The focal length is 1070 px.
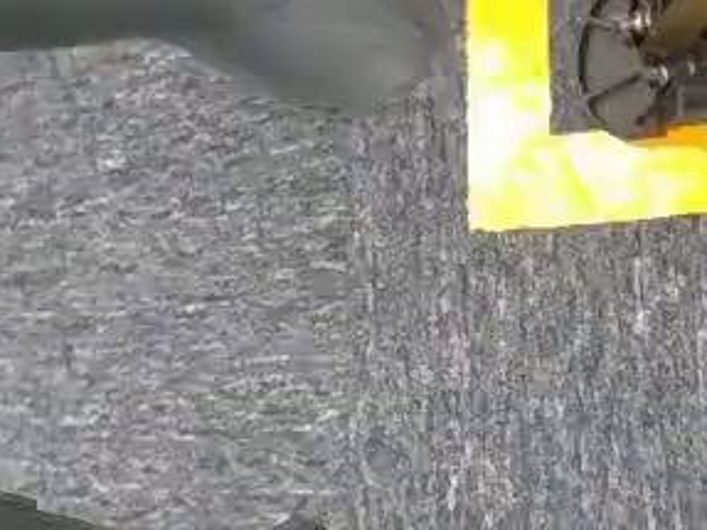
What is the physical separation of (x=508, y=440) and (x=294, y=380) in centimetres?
19.1

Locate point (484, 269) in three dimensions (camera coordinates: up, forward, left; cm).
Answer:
(-0.4, 76.5, -9.6)

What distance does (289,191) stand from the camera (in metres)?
0.872

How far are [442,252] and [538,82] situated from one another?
141 millimetres

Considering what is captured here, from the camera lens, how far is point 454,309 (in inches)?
30.49

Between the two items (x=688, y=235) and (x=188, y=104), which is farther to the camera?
(x=188, y=104)

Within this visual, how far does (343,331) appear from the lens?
2.707ft

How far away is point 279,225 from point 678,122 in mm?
335

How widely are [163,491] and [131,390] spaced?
0.308 feet

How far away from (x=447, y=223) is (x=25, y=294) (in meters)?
0.449

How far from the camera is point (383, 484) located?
2.577 feet

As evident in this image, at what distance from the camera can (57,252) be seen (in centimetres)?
101.0

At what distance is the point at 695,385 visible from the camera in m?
0.667

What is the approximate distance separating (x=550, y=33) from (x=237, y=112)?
0.284m

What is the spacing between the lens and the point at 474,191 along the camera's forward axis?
777 mm

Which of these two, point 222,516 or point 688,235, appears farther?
point 222,516

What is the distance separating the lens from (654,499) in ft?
2.205

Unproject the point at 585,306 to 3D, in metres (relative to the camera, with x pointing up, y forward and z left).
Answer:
(-0.029, 0.717, -0.159)

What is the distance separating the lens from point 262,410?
2.811 feet

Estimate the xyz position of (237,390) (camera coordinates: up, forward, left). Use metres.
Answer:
(-0.103, 0.874, 0.091)
